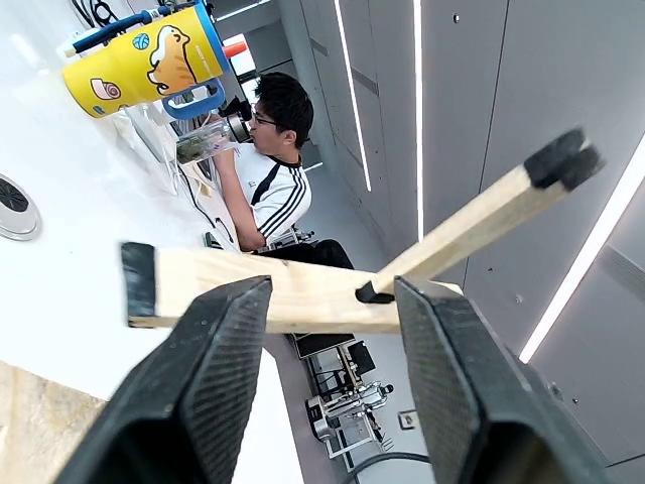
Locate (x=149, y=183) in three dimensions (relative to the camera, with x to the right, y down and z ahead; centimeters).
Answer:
(-31.2, -14.1, 53.1)

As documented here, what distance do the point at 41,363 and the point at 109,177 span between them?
0.29m

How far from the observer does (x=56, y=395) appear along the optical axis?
0.614 feet

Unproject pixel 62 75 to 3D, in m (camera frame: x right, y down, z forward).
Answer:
(-0.356, -0.253, 0.403)

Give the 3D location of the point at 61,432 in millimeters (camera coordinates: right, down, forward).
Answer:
(-160, 100, 181)

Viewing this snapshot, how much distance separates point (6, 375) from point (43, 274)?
0.362ft

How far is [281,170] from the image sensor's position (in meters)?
1.18

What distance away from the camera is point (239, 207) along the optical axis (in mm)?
1070

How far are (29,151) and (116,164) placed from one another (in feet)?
0.54

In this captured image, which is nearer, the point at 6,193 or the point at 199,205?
the point at 6,193

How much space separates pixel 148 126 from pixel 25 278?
1.428 ft

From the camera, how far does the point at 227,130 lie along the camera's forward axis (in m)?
0.73

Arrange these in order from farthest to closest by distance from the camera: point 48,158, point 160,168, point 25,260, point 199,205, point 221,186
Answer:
point 221,186, point 199,205, point 160,168, point 48,158, point 25,260

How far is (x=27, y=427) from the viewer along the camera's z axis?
163 millimetres

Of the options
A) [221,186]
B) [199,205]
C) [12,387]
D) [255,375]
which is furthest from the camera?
[221,186]

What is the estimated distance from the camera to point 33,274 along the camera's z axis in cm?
23.6

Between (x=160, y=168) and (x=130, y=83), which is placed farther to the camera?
(x=160, y=168)

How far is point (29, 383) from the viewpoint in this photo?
17.5 centimetres

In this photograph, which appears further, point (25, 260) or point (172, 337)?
point (25, 260)

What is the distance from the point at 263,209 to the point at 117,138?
642mm

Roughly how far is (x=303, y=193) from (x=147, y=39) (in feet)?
2.57

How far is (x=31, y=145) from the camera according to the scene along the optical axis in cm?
29.3

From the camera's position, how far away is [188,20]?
40.4 cm
